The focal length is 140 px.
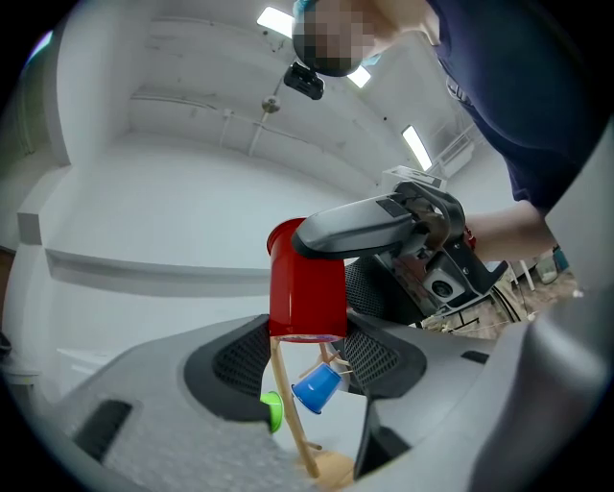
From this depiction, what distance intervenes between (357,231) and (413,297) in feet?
0.356

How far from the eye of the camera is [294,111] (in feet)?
4.543

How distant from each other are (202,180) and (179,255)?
77.7cm

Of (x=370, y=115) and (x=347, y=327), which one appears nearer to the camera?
(x=347, y=327)

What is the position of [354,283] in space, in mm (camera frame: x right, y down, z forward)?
(48, 38, 134)

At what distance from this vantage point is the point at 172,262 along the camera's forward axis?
2.247 ft

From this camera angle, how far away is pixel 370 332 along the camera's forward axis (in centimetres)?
6.5

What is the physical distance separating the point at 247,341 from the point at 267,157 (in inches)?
86.93

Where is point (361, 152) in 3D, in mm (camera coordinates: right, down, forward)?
(910, -1500, 2035)

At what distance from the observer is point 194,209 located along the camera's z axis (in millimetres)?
934

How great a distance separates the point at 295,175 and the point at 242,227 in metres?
1.310

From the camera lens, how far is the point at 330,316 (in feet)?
0.258

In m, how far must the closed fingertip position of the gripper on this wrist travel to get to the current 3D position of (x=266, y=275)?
1.069

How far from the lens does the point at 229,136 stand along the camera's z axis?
1417 millimetres

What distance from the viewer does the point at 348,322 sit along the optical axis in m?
0.087

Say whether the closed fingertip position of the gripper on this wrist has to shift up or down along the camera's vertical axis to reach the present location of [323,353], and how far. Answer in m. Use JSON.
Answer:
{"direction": "down", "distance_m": 0.592}

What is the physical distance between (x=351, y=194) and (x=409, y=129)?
62.47 inches

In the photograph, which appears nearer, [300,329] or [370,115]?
[300,329]

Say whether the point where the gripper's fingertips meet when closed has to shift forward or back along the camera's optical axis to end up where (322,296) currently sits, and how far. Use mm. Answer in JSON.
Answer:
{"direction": "back", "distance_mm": 30}

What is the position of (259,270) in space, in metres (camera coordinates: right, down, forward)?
(-0.331, 0.188, 1.014)

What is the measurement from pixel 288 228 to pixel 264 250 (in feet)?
3.416

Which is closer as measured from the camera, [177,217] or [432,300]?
[432,300]

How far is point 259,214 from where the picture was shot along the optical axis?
1.260 metres

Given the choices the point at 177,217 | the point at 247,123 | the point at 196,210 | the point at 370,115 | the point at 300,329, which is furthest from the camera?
the point at 370,115

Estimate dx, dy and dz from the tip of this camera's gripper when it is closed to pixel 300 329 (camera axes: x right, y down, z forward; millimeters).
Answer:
(-11, 1, -25)

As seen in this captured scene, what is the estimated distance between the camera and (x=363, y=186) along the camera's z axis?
2701 mm

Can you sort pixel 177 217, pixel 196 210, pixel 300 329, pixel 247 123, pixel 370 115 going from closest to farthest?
pixel 300 329
pixel 177 217
pixel 196 210
pixel 247 123
pixel 370 115
